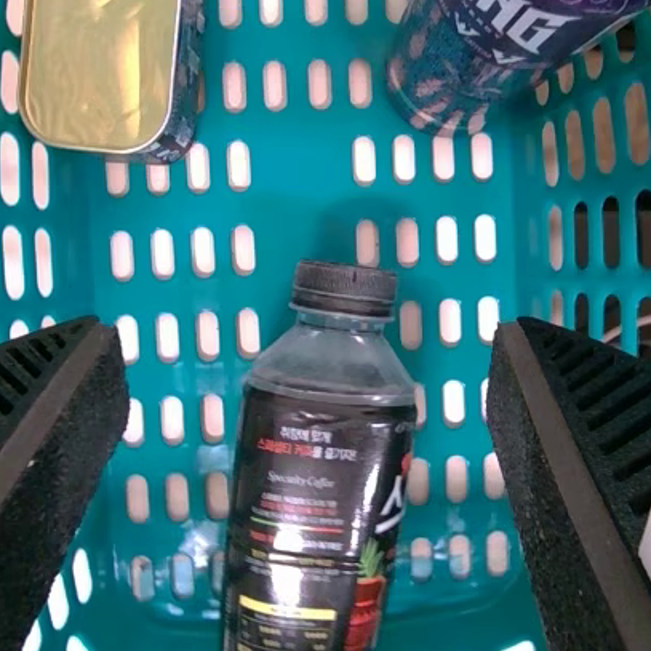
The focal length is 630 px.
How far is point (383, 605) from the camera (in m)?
0.228
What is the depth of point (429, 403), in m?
0.284
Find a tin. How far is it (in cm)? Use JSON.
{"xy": [103, 56], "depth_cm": 22.3}
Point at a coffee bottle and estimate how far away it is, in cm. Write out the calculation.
Pixel: (312, 506)
Opposite edges: (234, 461), (405, 482)
Size in the image = √((405 − 234)² + (482 − 461)²) = 172 px
Actual size ≈ 6.2 cm
Distance = focal length × actual size ÷ size in the image = 630 × 6.2 ÷ 172 = 22.7 cm
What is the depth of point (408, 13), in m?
0.220
